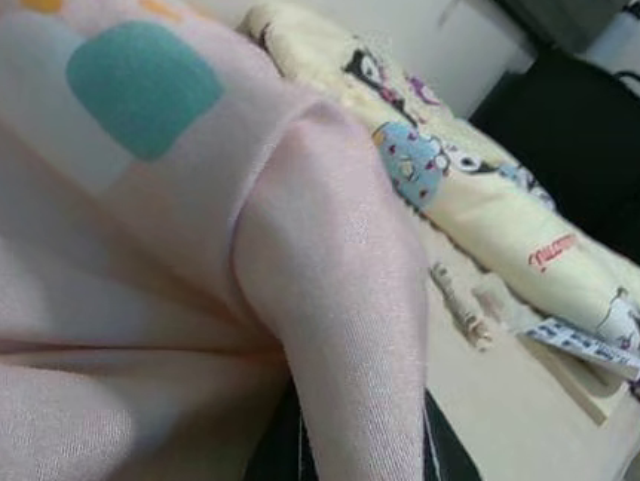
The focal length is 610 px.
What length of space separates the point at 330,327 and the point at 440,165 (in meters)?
0.925

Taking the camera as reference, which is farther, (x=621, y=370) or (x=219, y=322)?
(x=621, y=370)

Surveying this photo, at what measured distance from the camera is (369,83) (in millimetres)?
1205

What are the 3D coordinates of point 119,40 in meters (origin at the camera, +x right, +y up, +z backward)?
(-0.031, 0.031, -0.091)

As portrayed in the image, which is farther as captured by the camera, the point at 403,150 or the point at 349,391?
the point at 403,150

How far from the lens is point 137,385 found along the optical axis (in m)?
0.088

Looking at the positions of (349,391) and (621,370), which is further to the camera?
(621,370)

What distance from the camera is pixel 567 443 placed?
693mm

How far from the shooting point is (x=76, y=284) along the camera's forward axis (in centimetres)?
9.4

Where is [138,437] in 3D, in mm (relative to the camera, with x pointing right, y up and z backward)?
(-25, -27, -83)

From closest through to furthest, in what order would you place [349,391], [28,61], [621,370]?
[349,391], [28,61], [621,370]

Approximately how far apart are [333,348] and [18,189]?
0.204 ft

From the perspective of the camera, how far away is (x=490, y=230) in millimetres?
969

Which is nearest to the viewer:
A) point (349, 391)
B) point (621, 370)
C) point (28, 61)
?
point (349, 391)

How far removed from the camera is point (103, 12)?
9.5 cm

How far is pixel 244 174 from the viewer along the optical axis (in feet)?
0.268

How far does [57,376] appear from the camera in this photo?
3.34 inches

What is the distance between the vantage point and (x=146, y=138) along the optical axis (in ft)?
0.284

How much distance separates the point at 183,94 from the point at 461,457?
0.204 ft

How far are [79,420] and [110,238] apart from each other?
2.9 cm

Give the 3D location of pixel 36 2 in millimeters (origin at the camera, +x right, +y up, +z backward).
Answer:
(-47, 39, -97)

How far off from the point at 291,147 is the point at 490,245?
927 mm

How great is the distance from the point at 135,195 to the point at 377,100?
43.91 inches
